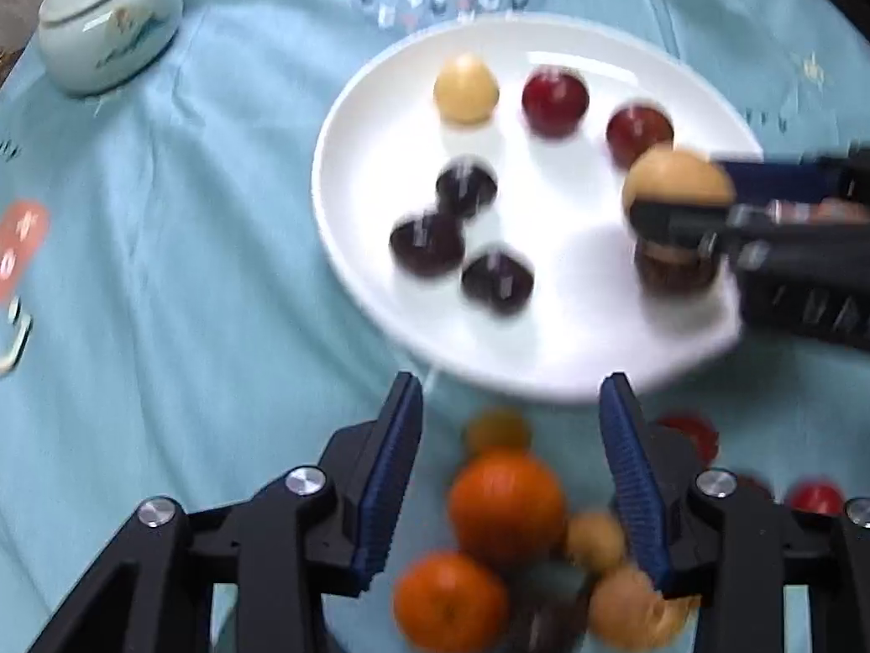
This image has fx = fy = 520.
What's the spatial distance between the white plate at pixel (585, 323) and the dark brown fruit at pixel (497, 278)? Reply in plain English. Approximately 52 millimeters.
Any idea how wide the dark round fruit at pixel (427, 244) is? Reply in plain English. I'd say 32 millimeters.
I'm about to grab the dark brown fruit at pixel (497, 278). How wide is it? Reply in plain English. 31 millimeters or so.
